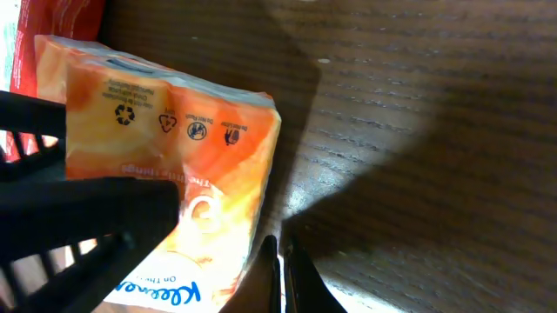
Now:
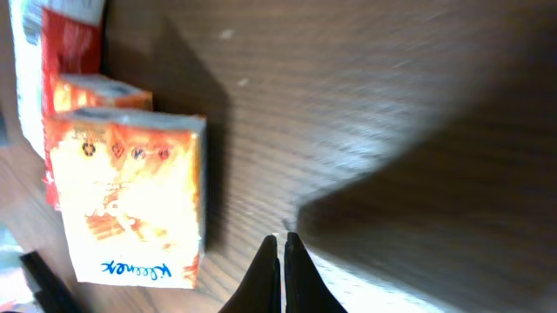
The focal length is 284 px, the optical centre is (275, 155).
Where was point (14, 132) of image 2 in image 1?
out of view
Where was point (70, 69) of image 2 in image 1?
[60, 32]
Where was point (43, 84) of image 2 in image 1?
[18, 46]
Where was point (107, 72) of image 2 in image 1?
[106, 43]
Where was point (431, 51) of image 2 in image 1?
out of view
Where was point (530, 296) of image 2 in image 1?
out of view
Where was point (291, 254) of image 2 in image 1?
on the gripper
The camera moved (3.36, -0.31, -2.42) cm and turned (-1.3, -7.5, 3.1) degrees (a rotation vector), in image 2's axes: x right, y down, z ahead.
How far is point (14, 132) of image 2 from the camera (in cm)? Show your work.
Match in image 1: out of view, so can't triangulate
Depth ≈ 33.8 cm
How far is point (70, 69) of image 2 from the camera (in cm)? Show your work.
Match in image 1: (60, 32)
Lens distortion: small
Without the rotation = (60, 32) rotated by (1.3, 7.5, -3.1) degrees = (106, 45)
Shift in x = 106 - 70 = 36 px
Pixels from centre = 106 - 275 = -169 px
Depth = (focal length · move right - pixels from centre · move ahead) / shift = (284 · 3.36 - (-169) · (-2.42)) / 36 = (954.24 - 408.98) / 36 = 545.26 / 36 = 15.1 cm
